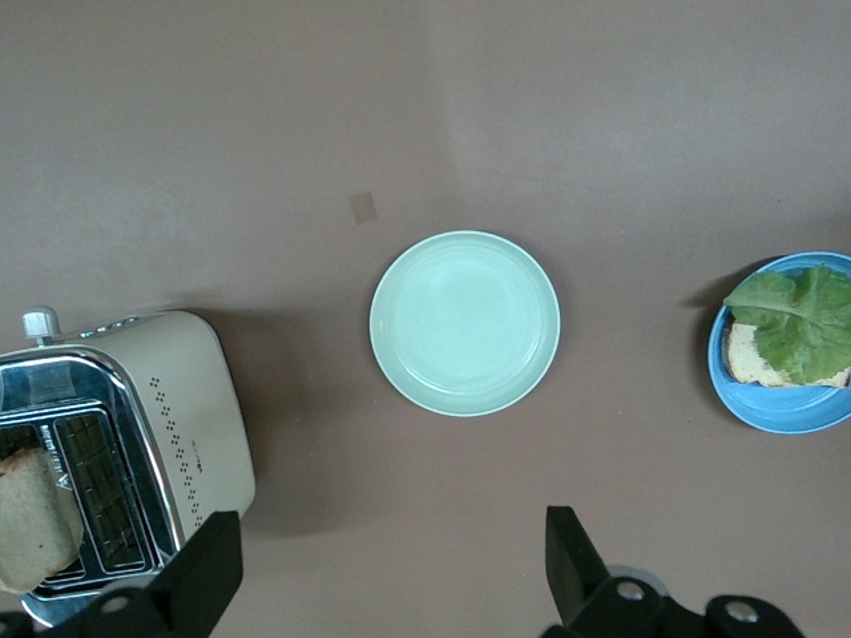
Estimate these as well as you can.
Which way does the toaster travel if it's shoved inward, toward the photo's middle, right or left? Answer in JSON. -> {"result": "right"}
If the camera swivels sideways, in which direction, right or left, is the lettuce leaf lost before it is ever centred? Answer in JSON. -> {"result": "left"}
If this photo were flipped top-to-bottom, which side of the toaster would the lettuce leaf be on: right or left? Answer in JSON. -> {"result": "right"}
